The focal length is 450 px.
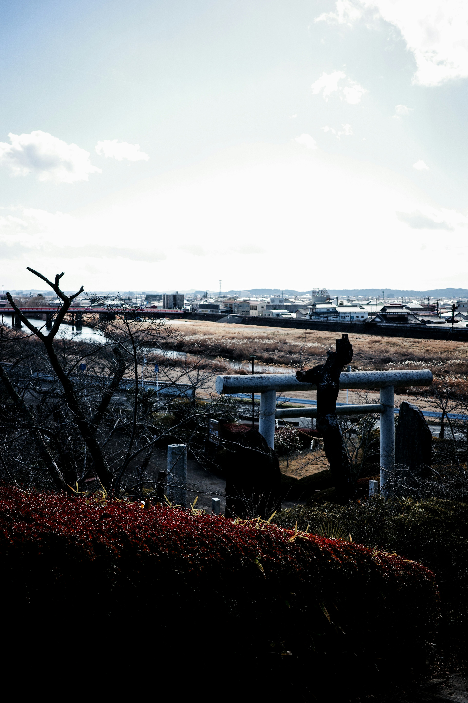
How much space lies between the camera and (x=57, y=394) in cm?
732

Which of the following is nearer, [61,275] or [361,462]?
[61,275]

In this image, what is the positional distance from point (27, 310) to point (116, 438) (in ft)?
46.0

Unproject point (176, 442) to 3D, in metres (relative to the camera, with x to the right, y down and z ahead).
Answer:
(-2.12, 3.38, 16.89)

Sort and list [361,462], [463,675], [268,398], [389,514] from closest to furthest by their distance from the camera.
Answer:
[463,675], [389,514], [268,398], [361,462]

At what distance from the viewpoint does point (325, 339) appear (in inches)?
2502

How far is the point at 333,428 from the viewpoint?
20.1ft

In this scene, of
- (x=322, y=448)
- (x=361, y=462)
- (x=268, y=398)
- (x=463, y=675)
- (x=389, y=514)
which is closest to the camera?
(x=463, y=675)

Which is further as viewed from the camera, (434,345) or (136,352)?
(434,345)

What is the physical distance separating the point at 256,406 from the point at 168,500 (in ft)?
59.0

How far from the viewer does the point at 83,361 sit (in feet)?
83.9

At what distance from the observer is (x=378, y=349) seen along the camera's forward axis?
167 ft

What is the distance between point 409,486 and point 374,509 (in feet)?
8.82

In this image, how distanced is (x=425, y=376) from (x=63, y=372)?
7.05 metres

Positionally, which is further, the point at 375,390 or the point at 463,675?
the point at 375,390

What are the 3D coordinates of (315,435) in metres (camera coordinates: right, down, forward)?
(3.33, 3.40, 18.48)

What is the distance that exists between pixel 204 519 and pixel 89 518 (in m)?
1.01

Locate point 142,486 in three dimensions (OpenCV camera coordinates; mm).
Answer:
(-1640, 2412, 8117)

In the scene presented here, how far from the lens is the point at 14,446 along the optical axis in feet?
32.7

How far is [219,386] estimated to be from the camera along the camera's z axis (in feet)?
24.8

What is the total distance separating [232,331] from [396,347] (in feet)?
105

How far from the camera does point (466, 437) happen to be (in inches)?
522

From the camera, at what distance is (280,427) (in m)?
19.3
